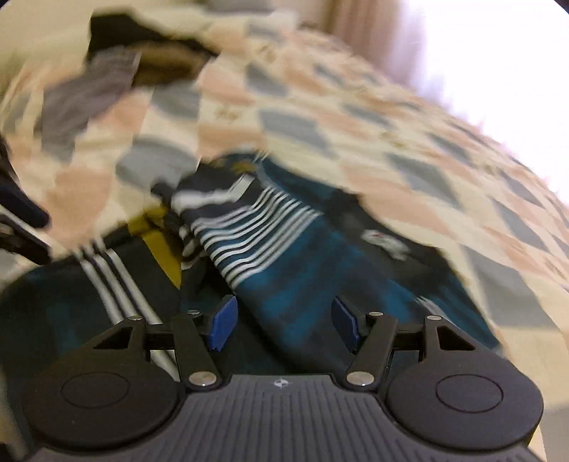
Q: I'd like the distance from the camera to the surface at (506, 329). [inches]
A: ~9.7 inches
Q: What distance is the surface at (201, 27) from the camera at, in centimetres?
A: ~63.6 centimetres
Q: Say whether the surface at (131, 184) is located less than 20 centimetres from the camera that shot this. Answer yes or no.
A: No
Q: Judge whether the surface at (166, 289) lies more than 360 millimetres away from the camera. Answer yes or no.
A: No
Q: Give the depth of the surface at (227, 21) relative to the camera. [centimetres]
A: ~65.5 centimetres
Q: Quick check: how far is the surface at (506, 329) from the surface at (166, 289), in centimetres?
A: ~40.0 centimetres
